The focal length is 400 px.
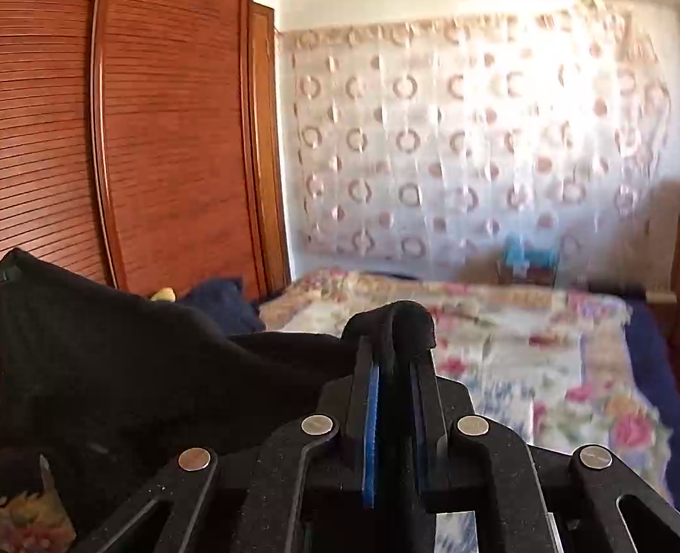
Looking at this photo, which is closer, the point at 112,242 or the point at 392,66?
the point at 112,242

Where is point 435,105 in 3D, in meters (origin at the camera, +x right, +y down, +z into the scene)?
(0.500, -0.924, 2.002)

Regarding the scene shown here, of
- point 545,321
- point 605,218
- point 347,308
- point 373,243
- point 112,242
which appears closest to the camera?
point 112,242

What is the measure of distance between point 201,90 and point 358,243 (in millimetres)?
1448

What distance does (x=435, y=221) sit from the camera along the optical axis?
7.307 ft

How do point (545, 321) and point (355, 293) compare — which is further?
point (355, 293)

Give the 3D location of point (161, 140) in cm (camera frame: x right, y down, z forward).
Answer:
(-58.1, -41.6, 114.6)

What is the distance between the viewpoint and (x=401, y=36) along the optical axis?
1.945 meters

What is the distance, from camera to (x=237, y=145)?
148.6cm

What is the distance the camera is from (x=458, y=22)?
5.854ft

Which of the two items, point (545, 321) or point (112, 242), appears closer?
point (112, 242)

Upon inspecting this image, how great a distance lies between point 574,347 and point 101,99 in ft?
5.191

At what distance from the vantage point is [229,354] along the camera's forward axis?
175 mm

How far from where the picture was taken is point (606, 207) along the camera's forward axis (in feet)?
5.705

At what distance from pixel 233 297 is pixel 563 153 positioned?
5.983 ft

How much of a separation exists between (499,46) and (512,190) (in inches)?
31.00

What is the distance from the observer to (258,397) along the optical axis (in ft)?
0.538

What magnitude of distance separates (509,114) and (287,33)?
4.855 feet

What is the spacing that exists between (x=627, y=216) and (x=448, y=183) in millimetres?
1011

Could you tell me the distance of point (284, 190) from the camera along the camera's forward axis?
8.573 ft

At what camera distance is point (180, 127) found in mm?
1209

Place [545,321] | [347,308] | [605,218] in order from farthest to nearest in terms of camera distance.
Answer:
[605,218]
[347,308]
[545,321]

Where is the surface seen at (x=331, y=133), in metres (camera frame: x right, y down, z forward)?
(-0.066, -0.853, 2.328)
